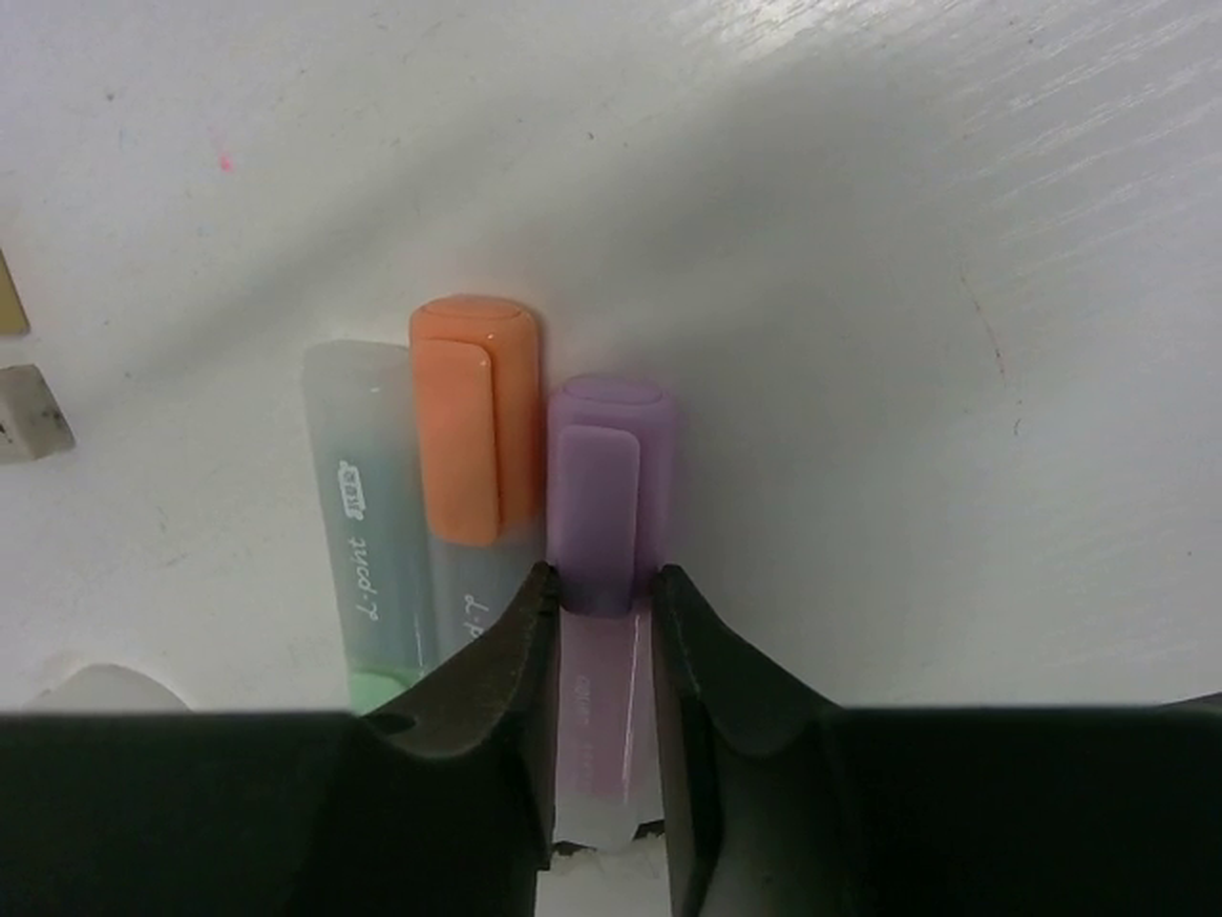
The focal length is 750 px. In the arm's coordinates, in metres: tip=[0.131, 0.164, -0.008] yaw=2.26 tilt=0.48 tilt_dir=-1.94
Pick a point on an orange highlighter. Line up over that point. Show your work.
Orange highlighter: at (472, 342)
Where the gripper would land: (610, 581)
Error right in the picture ≈ -0.021 m
Error up in the picture ≈ 0.050 m
Picture right, in the arm's axes = (cos(yaw), sin(yaw)) = (cos(2.26), sin(2.26)) = (-0.636, 0.772)
Picture up, in the arm's axes = (-sin(yaw), cos(yaw)) = (-0.772, -0.636)
Move = error right * picture right + error up * picture up = -0.021 * (-0.636, 0.772) + 0.050 * (-0.772, -0.636) = (-0.025, -0.048) m
New position = tip + move = (0.131, 0.164) + (-0.025, -0.048) = (0.106, 0.116) m
Length of the move = sqrt((-0.025)^2 + (-0.048)^2) = 0.054 m
Already lined up (within 0.02 m)? 0.054 >= 0.02, so no
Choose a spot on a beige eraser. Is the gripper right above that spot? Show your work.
Beige eraser: at (35, 430)
Where the gripper would land: (610, 581)
Error right in the picture ≈ -0.133 m
Error up in the picture ≈ 0.021 m
Picture right, in the arm's axes = (cos(yaw), sin(yaw)) = (cos(2.26), sin(2.26)) = (-0.636, 0.772)
Picture up, in the arm's axes = (-sin(yaw), cos(yaw)) = (-0.772, -0.636)
Move = error right * picture right + error up * picture up = -0.133 * (-0.636, 0.772) + 0.021 * (-0.772, -0.636) = (0.068, -0.116) m
New position = tip + move = (0.131, 0.164) + (0.068, -0.116) = (0.199, 0.048) m
Length of the move = sqrt(0.068^2 + (-0.116)^2) = 0.134 m
Lined up (within 0.02 m)? 0.134 >= 0.02, so no
